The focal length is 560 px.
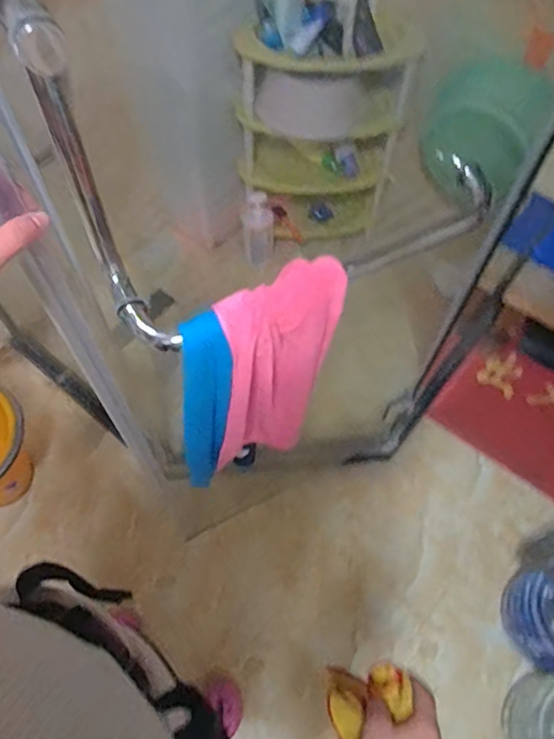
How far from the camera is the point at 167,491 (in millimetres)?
1458

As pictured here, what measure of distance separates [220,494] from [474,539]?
2.186 ft

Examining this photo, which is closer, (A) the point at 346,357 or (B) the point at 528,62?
(B) the point at 528,62

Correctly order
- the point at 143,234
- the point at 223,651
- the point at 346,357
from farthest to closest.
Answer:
the point at 143,234 → the point at 346,357 → the point at 223,651

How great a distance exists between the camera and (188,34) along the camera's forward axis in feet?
4.924

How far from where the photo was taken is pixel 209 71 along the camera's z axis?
1590mm

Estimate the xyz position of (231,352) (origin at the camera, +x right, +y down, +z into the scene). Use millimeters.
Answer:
(-48, -17, 584)

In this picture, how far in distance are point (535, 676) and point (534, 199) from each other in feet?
3.893

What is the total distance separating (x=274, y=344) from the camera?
1.964ft

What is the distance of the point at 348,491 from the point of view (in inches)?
59.77

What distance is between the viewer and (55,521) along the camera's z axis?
1.523 metres

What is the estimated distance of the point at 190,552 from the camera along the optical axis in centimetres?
138.5

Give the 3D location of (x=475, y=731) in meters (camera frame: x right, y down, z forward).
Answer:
(0.453, 0.833, 1.278)

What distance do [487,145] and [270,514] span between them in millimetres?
1086

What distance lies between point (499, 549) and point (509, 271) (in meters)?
0.720

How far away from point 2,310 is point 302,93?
1032 mm

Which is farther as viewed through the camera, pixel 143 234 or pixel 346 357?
pixel 143 234

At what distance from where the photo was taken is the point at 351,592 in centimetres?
142.7

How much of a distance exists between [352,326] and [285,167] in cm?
51.5

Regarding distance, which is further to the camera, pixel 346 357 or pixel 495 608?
pixel 346 357

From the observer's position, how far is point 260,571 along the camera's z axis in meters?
1.414

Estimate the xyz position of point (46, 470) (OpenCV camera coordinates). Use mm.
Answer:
(-667, 295, 1577)

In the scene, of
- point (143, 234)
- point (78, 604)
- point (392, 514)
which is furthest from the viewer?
point (143, 234)
